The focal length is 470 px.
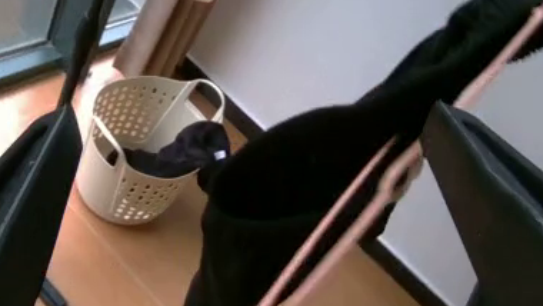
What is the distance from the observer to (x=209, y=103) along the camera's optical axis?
1.895m

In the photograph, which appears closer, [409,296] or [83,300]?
[83,300]

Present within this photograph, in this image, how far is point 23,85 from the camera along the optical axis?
5.116 ft

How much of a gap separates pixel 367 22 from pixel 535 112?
0.552 m

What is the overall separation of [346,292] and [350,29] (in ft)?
3.053

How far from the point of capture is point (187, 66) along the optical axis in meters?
1.911

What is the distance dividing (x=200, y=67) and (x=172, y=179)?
0.762m

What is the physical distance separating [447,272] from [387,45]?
85.2 centimetres

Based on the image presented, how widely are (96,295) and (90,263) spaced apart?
0.093m

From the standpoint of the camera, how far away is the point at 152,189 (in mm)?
1258

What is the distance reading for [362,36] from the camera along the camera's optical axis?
1.552m

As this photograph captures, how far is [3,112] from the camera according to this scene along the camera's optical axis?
4.750 ft

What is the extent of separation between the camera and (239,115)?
1.849 m

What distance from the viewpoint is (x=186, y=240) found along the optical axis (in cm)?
151.6

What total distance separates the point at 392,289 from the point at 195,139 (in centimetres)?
101.2

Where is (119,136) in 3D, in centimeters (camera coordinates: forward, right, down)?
(151.5, -50.9, -5.4)

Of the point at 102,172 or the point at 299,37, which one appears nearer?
the point at 102,172

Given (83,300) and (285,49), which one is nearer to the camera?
(83,300)

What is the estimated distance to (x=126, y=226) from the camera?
142.6 cm

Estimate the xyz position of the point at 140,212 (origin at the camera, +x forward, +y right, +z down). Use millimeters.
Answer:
(1343, -385, 175)

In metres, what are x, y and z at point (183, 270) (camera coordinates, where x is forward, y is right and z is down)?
(1.442, -0.276, 0.368)
